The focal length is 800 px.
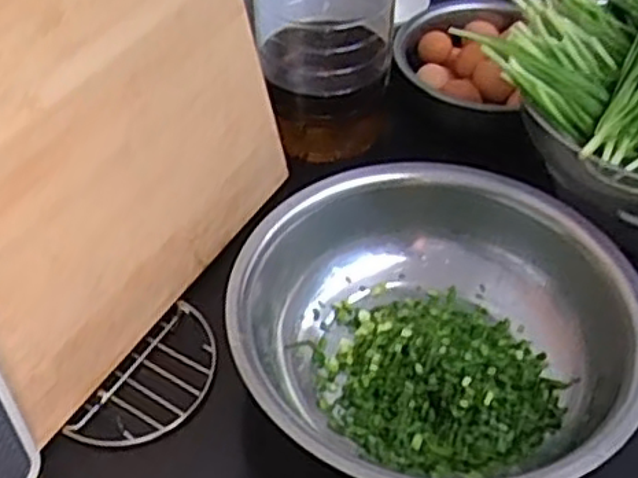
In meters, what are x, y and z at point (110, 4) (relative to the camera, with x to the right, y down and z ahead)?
(-0.176, -0.197, 0.645)

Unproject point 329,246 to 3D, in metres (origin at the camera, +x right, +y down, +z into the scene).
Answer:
(0.009, 0.007, 0.820)

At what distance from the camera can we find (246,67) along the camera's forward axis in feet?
2.699

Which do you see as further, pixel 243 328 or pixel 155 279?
pixel 155 279

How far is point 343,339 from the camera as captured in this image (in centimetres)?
78.4

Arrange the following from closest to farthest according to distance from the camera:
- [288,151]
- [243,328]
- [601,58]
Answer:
1. [243,328]
2. [601,58]
3. [288,151]

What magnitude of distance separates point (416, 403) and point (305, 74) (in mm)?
389

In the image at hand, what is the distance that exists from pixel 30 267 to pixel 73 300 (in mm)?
64

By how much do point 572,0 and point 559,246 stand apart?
0.268 m

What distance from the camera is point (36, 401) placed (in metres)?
0.668

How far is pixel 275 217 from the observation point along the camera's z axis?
768mm

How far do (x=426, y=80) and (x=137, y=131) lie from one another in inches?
15.76

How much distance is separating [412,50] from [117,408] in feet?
1.903

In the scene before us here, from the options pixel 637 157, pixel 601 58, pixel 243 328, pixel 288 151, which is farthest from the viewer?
pixel 288 151

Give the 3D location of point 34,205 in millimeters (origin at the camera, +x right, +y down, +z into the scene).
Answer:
(-233, -27, 630)

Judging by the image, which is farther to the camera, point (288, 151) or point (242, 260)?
point (288, 151)

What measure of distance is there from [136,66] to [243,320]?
0.243 metres

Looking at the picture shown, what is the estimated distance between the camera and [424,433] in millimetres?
712

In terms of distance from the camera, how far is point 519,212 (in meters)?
0.797

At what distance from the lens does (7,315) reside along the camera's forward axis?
62.4cm

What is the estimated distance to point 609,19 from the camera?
0.857 metres

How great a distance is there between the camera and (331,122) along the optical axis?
3.075 ft
